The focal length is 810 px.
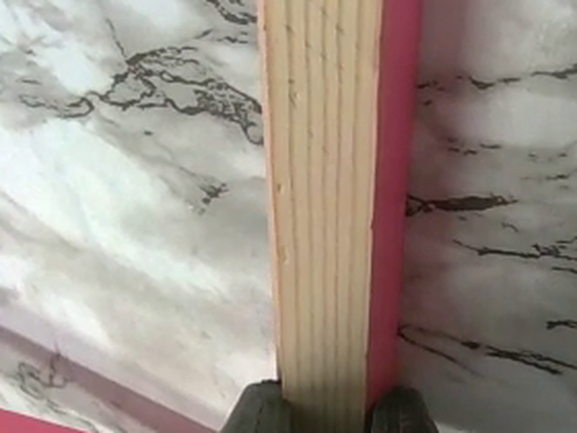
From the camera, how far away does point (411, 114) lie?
0.381 ft

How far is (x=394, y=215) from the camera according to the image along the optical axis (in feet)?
0.397

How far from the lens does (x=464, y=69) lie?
0.110 meters

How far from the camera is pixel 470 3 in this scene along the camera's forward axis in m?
0.105

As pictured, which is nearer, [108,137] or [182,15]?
[182,15]

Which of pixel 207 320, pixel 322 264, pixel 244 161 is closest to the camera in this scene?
pixel 322 264

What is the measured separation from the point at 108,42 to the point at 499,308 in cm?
8.2

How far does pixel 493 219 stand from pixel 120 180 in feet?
0.263

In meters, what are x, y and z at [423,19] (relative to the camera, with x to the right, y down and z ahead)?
(0.018, -0.026, 0.110)

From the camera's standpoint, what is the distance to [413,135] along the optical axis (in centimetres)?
11.9

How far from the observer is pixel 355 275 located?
11.7 centimetres

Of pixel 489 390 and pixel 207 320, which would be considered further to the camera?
pixel 207 320

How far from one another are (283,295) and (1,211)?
0.103 m

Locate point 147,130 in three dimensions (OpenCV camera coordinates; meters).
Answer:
(-0.025, -0.015, 0.154)

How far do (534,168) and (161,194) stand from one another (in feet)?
0.254

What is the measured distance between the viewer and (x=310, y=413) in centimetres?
13.5

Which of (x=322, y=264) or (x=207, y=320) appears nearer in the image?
(x=322, y=264)

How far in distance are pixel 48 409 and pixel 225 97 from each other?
5.63 inches

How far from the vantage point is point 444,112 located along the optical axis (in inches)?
4.51

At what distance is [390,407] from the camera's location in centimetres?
12.5

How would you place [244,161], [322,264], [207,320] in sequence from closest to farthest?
[322,264], [244,161], [207,320]

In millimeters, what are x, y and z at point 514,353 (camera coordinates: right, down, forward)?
(37, 22, 127)
